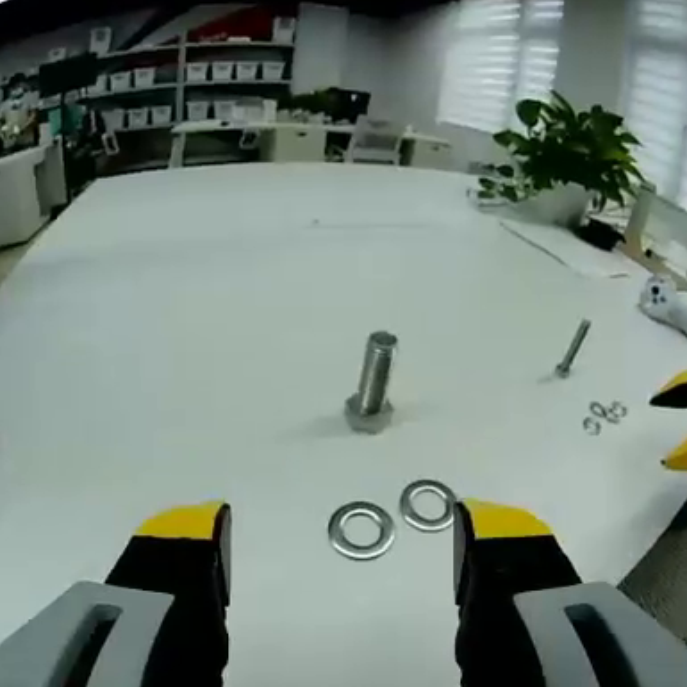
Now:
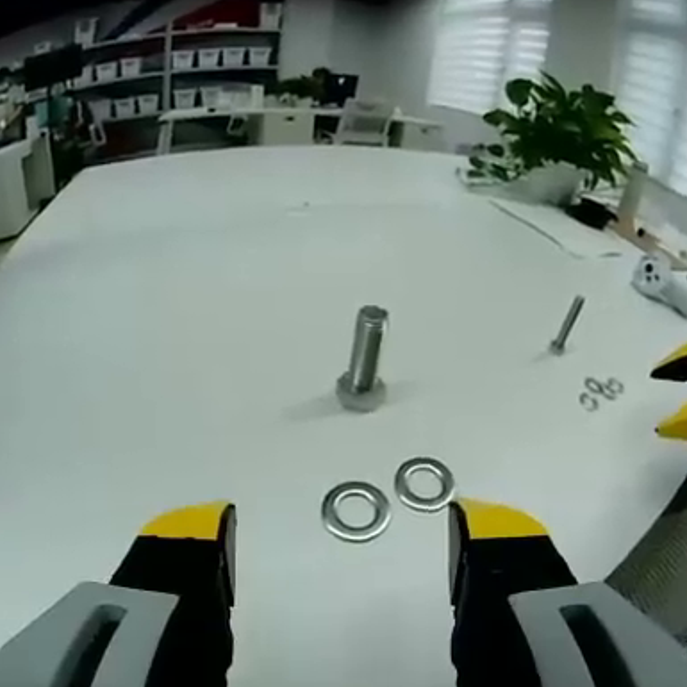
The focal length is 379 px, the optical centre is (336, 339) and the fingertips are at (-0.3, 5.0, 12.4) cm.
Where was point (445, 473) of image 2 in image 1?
[449, 495]
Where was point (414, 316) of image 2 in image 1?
[423, 340]
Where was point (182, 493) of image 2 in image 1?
[182, 497]
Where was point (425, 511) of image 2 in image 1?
[429, 531]
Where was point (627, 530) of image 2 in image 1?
[627, 551]
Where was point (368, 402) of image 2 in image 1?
[376, 424]
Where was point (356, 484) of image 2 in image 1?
[362, 504]
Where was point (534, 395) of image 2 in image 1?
[537, 418]
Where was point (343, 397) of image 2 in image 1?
[351, 418]
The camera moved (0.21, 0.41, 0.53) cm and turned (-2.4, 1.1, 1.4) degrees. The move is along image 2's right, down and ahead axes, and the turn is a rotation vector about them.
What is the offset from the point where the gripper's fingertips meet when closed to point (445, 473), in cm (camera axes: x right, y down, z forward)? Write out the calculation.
Match in image 1: (449, 495)
Lens distortion: too large to triangulate
Depth by eye ≈ 21.2 cm
Right of the camera ≈ 6.6 cm
Down from the camera ≈ 8.1 cm
From the fingertips = (right, down, depth) − fingertips = (6.6, 8.1, 21.2) − (-0.3, 5.0, 12.4) = (6.9, 3.1, 8.8) cm
Between the fingers? no
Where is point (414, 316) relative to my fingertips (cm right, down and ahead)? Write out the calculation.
Match in image 1: (423, 340)
Lens distortion: small
With the camera's turn undone = (423, 340) rotated by (2.4, -1.1, -1.4) degrees = (415, 322)
Disparity in y = 322 − 316 = 6 px, too small to triangulate
Depth by eye ≈ 34.3 cm
Right of the camera = (x − centre x) × depth / focal length = (414 − 336) × 34.3 / 379 = 7.1 cm
Down from the camera = (y − centre y) × depth / focal length = (316 − 339) × 34.3 / 379 = -2.1 cm
From the fingertips = (right, down, depth) − fingertips = (7.1, -2.1, 34.3) − (-0.3, 5.0, 12.4) = (7.4, -7.1, 21.9) cm
Between the fingers? no
